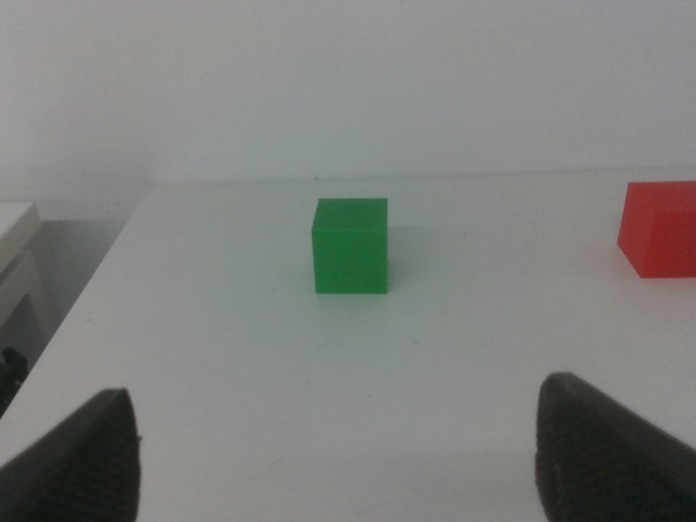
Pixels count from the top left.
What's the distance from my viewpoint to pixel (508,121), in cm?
62.3 cm
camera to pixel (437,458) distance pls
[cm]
33.2 cm
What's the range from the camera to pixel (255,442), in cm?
34.8 cm
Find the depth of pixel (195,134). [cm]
63.5 cm
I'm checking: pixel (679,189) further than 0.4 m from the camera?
Yes
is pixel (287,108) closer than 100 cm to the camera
Yes
